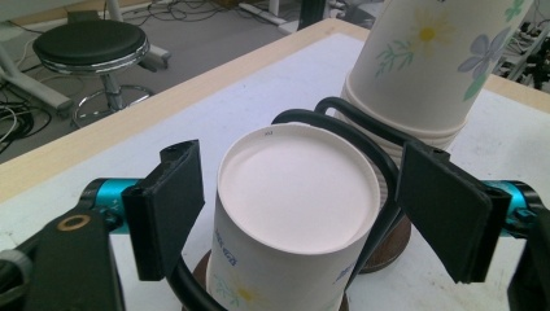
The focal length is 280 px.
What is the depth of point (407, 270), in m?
0.215
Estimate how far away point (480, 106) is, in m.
0.393
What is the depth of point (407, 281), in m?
0.209
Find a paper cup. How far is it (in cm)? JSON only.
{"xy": [433, 47], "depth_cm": 11.9}
